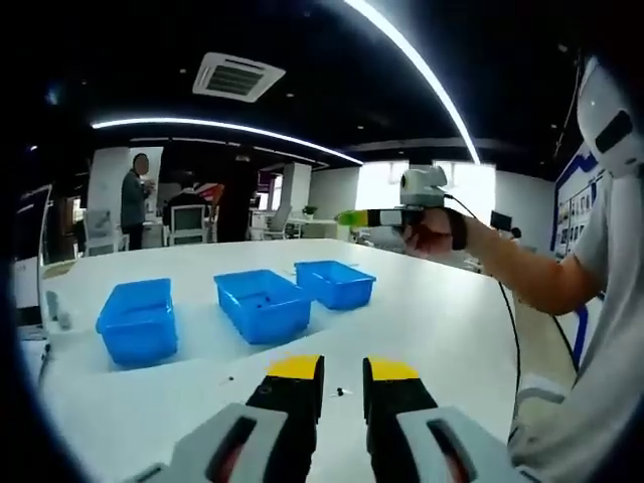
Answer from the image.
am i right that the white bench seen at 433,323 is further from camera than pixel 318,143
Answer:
No
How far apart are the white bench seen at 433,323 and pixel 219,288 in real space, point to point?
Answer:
397 millimetres
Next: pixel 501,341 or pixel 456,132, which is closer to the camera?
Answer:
Pixel 501,341
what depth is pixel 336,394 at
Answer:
195 millimetres
